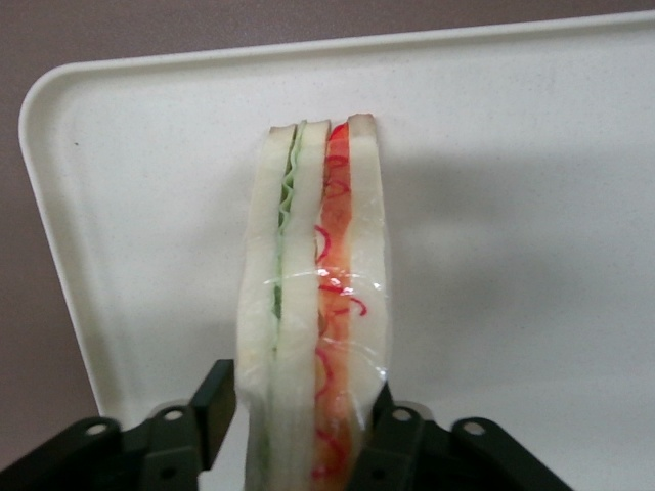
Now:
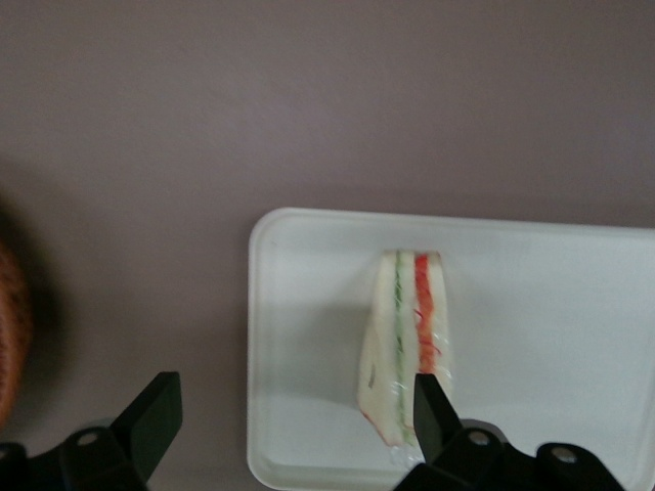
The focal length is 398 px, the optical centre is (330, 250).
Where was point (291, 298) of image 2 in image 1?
[131, 237]
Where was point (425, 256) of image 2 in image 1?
[346, 123]
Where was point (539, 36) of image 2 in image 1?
out of view
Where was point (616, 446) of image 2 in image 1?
out of view
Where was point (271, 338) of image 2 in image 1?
[118, 308]
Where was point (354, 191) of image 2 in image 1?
[192, 15]
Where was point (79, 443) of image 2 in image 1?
on the gripper
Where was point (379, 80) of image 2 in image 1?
out of view
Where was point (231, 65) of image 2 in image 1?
out of view
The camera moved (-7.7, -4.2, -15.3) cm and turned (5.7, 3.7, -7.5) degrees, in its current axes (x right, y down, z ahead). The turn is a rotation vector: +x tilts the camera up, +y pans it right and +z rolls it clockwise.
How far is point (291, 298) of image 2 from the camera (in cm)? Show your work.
Same point in image 1: (131, 237)
Lens distortion: small
Without the rotation = (131, 237) rotated by (-5.7, -3.7, 7.5) degrees = (99, 248)
Shift in x = 99 − 291 = -192 px
Pixels from centre = 99 − 330 = -231 px
Depth = (focal length × move right − pixels from centre × move ahead) ÷ shift = (398 × (-7.7) − (-231) × (-15.3)) ÷ (-192) = (-3064.6 − 3534.3) ÷ (-192) = -6598.9 ÷ (-192) = 34.4 cm
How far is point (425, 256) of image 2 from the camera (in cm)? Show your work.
Same point in image 1: (346, 123)
Lens distortion: small
Without the rotation = (346, 123) rotated by (-5.7, -3.7, 7.5) degrees = (334, 167)
Shift in x = 334 − 425 = -91 px
Pixels from centre = 334 − 330 = 4 px
Depth = (focal length × move right − pixels from centre × move ahead) ÷ shift = (398 × (-7.7) − 4 × (-15.3)) ÷ (-91) = (-3064.6 − (-61.2)) ÷ (-91) = -3003.4 ÷ (-91) = 33.0 cm
